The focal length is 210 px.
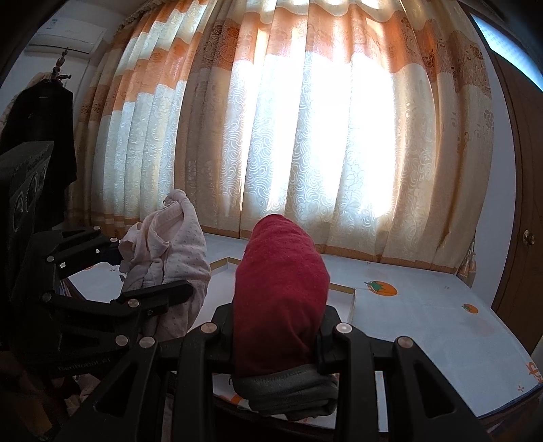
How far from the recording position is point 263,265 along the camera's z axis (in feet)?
0.309

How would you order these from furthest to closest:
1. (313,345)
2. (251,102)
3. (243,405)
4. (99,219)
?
1. (99,219)
2. (251,102)
3. (243,405)
4. (313,345)

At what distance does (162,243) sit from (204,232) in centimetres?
70.8

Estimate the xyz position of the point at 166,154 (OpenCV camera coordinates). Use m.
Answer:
(-0.465, -0.342, 0.756)

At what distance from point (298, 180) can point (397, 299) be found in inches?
17.22

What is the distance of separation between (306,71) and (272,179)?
389 mm

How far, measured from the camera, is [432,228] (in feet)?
1.628

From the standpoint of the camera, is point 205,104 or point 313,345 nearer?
point 313,345

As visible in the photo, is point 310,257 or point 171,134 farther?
point 171,134

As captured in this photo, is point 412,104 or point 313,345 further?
point 412,104

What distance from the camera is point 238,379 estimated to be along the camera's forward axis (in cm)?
6.4

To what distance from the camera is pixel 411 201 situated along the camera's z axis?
50.4 centimetres

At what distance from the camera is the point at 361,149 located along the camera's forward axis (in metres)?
0.539

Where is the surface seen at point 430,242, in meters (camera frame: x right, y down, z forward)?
(0.486, 0.024, 0.512)

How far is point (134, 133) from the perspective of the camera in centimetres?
76.1

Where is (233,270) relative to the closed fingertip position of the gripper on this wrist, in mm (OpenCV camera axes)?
(-96, 46, 340)

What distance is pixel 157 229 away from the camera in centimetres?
13.3

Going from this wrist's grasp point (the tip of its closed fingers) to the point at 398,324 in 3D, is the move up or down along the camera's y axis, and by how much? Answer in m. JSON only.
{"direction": "down", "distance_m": 0.117}

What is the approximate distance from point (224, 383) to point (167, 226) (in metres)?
0.169

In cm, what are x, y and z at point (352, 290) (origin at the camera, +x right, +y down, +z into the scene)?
(14.8, 10.5, 36.1)

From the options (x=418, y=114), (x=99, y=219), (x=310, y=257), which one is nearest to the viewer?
(x=310, y=257)

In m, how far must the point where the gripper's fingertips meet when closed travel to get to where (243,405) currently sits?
0.131

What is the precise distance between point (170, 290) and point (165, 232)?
0.147ft

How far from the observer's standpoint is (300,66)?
20.50 inches

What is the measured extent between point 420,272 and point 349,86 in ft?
2.057

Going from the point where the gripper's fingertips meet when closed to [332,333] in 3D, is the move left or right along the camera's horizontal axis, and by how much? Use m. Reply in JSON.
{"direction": "right", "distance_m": 0.022}

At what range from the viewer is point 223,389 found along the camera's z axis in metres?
0.164
